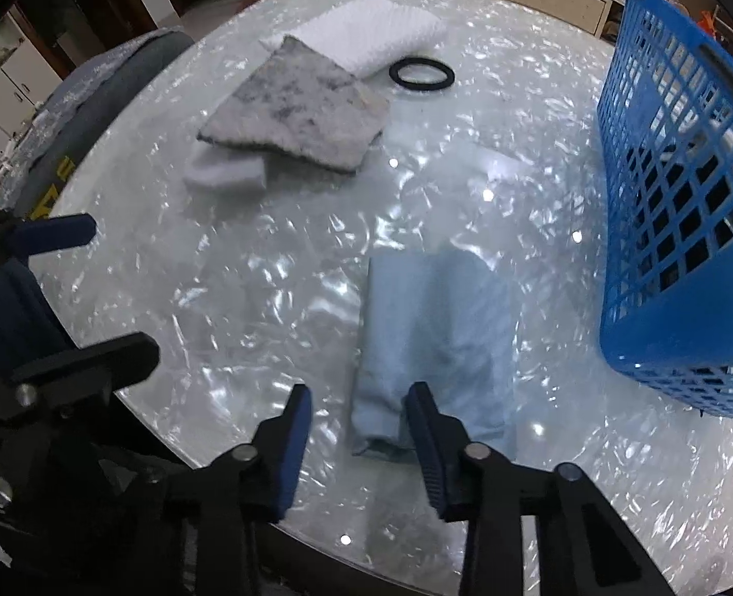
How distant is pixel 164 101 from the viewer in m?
0.20

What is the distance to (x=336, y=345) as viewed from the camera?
12.2cm

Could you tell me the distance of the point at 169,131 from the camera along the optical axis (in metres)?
0.18

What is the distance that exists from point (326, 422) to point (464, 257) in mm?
82

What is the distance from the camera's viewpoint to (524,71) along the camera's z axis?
0.560 ft

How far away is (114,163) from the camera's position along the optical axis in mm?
182

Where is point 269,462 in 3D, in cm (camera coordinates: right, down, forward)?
(-2.5, 4.2, 7.2)

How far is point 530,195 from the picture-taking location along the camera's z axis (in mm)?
135

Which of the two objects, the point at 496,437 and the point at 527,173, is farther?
the point at 527,173

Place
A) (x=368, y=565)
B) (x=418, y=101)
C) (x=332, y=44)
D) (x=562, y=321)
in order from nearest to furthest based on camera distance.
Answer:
(x=368, y=565) → (x=562, y=321) → (x=332, y=44) → (x=418, y=101)

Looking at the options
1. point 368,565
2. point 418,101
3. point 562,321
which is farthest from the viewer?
point 418,101

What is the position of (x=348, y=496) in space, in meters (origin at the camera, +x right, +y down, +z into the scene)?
(-0.007, 0.075, 0.103)

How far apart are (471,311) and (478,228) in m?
0.04

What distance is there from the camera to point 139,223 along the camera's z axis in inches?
6.08

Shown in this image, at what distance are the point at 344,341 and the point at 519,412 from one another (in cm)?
7.4

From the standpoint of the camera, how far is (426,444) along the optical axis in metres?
0.08

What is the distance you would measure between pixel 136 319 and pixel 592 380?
22.0 centimetres

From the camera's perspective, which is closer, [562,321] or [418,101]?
[562,321]

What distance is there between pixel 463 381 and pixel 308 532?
3.36 inches

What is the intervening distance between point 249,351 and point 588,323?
0.15 m

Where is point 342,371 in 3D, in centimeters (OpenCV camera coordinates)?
(-0.9, 2.8, 11.8)

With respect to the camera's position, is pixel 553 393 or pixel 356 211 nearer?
pixel 553 393

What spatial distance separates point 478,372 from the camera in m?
0.10
